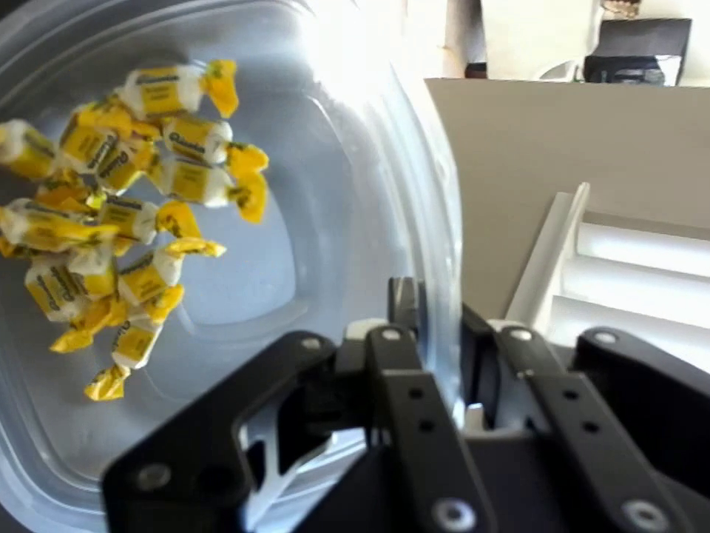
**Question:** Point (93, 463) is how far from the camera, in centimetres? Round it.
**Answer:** 21 centimetres

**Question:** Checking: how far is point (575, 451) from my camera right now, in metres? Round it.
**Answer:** 0.08 metres

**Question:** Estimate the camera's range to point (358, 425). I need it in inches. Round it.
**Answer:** 5 inches

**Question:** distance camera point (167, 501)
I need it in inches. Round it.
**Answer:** 3 inches

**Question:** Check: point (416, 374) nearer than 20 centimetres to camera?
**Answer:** Yes

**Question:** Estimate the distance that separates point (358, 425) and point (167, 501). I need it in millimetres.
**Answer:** 54 millimetres

